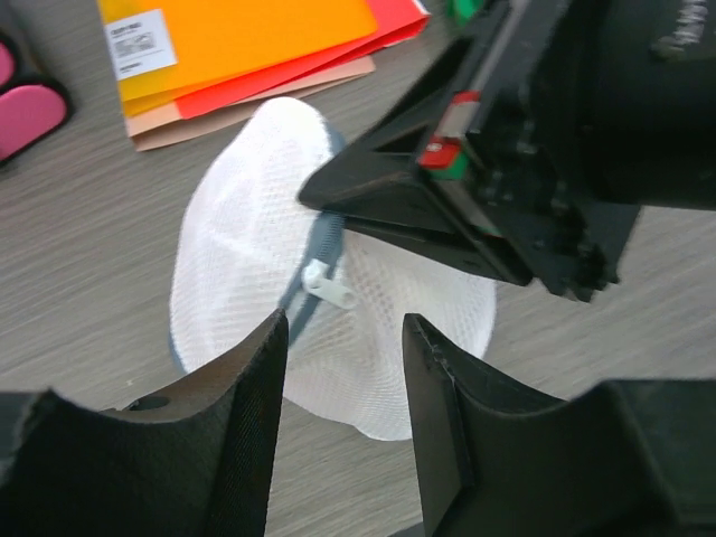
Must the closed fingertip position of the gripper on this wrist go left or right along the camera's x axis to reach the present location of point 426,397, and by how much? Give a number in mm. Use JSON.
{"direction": "right", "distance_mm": 19}

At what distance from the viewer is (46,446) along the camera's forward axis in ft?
0.111

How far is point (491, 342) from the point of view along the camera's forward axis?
33.3 cm

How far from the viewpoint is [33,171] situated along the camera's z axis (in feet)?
1.387

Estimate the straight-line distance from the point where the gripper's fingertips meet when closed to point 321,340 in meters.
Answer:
0.039

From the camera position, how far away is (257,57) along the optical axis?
0.392 meters

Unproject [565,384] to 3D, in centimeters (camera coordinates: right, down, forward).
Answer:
(15.1, 8.3, 31.9)

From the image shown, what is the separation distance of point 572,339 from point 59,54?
1.874 feet

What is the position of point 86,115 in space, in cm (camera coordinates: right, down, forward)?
(-27.3, -15.6, 43.6)

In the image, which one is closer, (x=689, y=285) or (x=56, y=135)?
(x=689, y=285)

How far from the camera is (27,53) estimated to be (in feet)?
1.241

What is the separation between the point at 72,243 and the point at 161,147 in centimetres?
12.0

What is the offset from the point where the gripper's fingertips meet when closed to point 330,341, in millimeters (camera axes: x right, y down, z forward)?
(-8, 11, 31)

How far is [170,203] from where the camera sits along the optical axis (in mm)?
398

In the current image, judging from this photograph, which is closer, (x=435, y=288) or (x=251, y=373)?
(x=251, y=373)

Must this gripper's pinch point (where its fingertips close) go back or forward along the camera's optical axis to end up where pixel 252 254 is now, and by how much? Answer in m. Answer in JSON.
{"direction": "forward", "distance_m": 0.027}

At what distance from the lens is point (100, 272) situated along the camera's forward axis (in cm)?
38.5

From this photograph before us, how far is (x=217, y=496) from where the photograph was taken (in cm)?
6.6

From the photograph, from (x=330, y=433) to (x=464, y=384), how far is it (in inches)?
10.41

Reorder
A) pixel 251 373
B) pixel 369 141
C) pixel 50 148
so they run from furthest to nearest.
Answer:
pixel 50 148 → pixel 369 141 → pixel 251 373

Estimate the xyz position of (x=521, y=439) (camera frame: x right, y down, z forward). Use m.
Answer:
(0.018, 0.019, 0.048)

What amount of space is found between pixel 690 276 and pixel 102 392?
1.547 ft

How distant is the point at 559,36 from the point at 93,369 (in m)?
0.398

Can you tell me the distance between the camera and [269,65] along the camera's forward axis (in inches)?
15.44

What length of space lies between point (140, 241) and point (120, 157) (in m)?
0.093

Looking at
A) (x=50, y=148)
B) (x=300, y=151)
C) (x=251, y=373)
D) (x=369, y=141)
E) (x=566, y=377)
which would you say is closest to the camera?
(x=251, y=373)

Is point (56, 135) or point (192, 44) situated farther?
point (56, 135)
